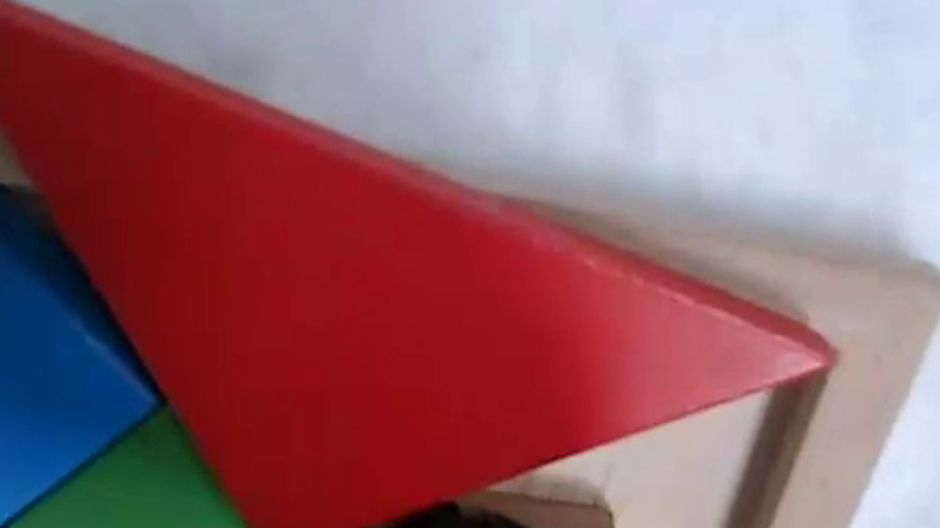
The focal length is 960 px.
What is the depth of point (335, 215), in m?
0.097
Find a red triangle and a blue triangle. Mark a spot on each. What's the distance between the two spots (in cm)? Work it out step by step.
Red triangle: pixel (376, 340), depth ~ 10.3 cm
Blue triangle: pixel (56, 387), depth ~ 11.2 cm
Offset in the image plane ~ 3.8 cm
Depth offset = 11.2 - 10.3 = 0.9 cm
Distance = sqrt(offset in the image plane**2 + depth offset**2) = sqrt(3.8**2 + 0.9**2) = 3.9 cm
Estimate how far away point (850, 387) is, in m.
0.110
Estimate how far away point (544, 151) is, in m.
0.106
